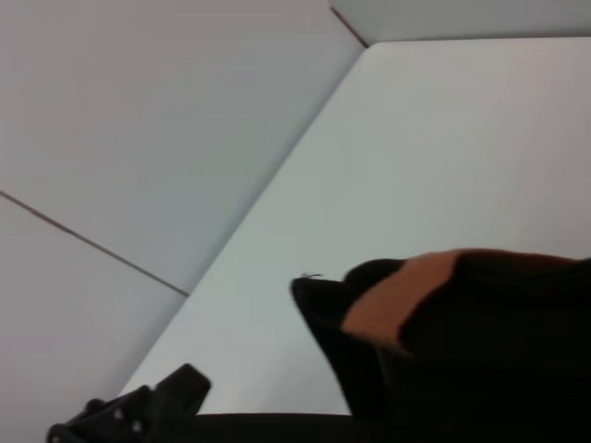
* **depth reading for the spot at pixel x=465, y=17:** 55.3 centimeters.
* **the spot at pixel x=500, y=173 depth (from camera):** 44.7 centimeters.
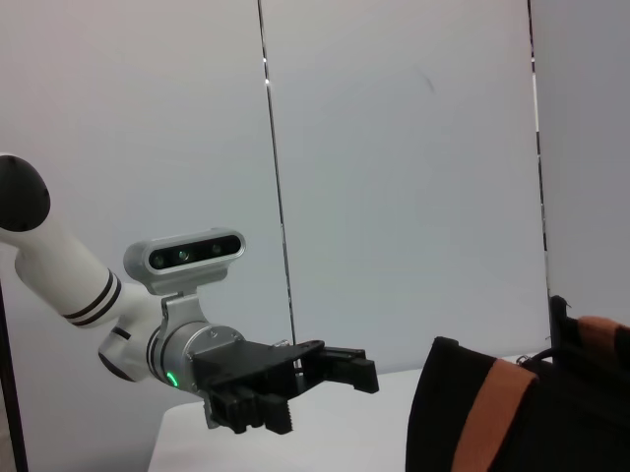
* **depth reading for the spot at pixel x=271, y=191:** 83.7 centimeters.
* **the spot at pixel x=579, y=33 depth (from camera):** 79.1 centimeters.
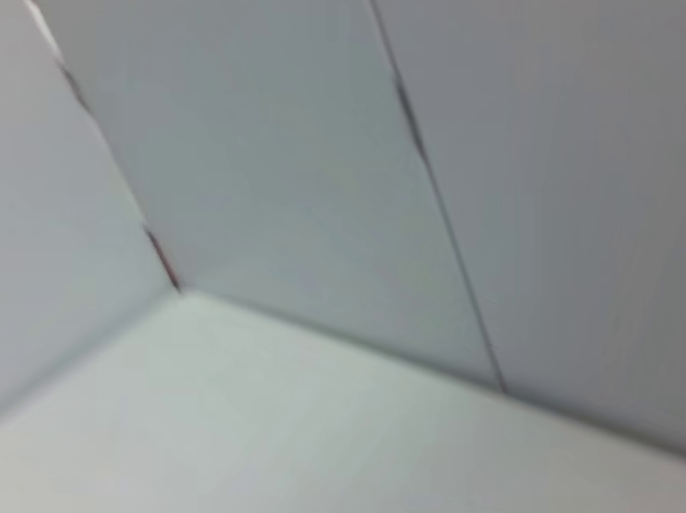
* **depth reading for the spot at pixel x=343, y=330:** 72.0 centimeters.
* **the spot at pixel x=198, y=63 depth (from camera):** 64.4 centimeters.
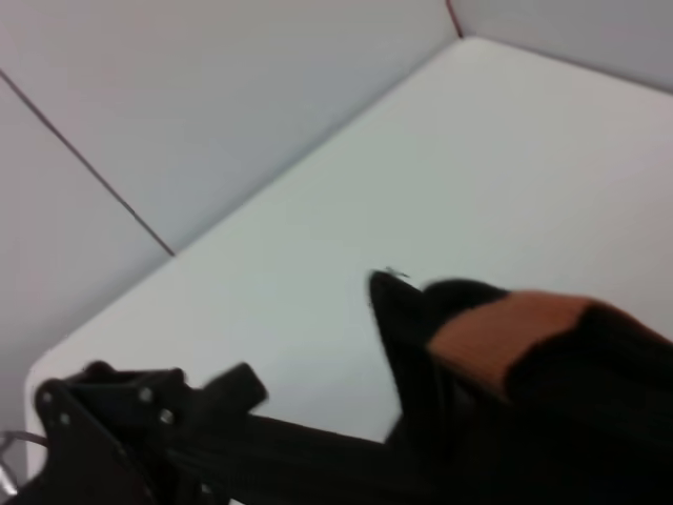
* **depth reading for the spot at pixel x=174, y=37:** 58.3 centimeters.
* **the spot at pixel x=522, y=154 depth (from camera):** 52.2 centimeters.
